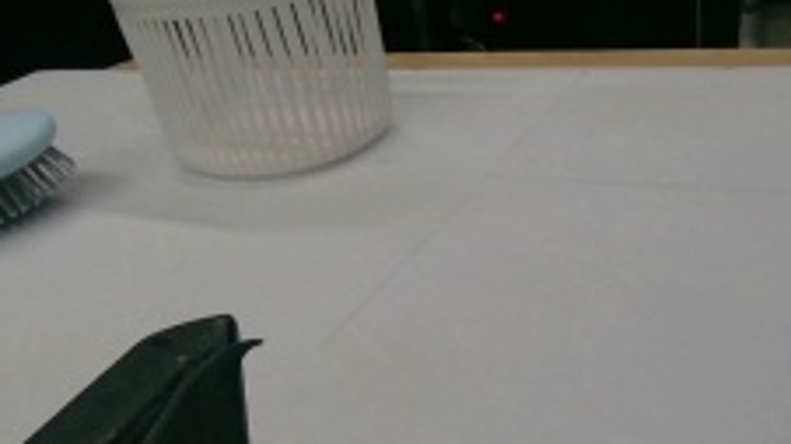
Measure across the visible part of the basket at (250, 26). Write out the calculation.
Physical size ≈ 11.7 cm
Edges: (136, 65), (374, 24)
Apparent size = √((374 - 136)² + (65 - 24)²) = 242 px
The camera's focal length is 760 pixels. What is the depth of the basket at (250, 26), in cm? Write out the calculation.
Distance from the camera = focal length × physical size / apparent size = 760 × 11.7 / 242 = 36.7 cm
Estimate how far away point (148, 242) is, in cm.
34.3
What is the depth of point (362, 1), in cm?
36.2
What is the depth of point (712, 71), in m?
0.420
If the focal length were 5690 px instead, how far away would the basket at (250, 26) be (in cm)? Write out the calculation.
Distance from the camera = focal length × physical size / apparent size = 5690 × 11.7 / 242 = 275.1 cm
